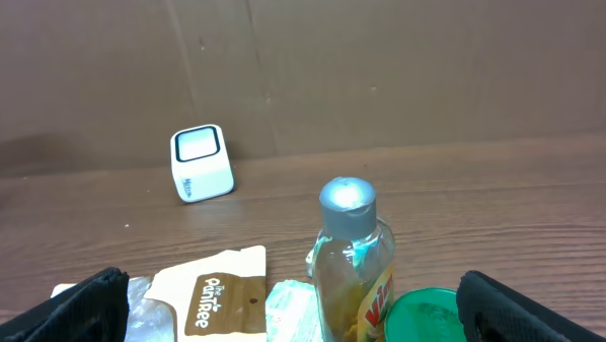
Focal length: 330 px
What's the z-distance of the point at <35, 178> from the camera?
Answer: around 29.4 inches
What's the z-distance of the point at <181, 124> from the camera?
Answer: around 26.2 inches
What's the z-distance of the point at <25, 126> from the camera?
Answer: around 28.9 inches
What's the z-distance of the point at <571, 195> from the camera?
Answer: around 16.0 inches
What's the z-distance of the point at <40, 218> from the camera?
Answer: around 22.2 inches
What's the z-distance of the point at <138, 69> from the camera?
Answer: around 24.7 inches
